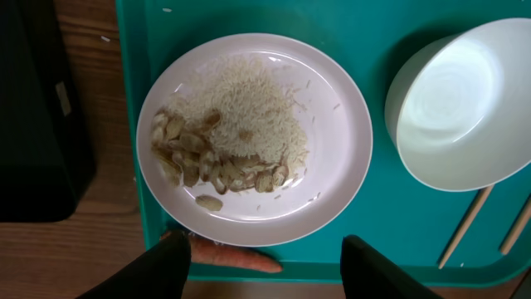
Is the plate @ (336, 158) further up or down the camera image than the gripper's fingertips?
In the camera image, the plate @ (336, 158) appears further up.
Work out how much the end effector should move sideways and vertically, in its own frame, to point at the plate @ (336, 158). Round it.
It's 6 centimetres to the right and 4 centimetres down.
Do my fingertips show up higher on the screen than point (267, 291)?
Yes.
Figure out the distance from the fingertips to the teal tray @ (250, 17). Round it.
My estimate: 16 centimetres.
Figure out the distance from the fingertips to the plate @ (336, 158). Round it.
My estimate: 16 centimetres.
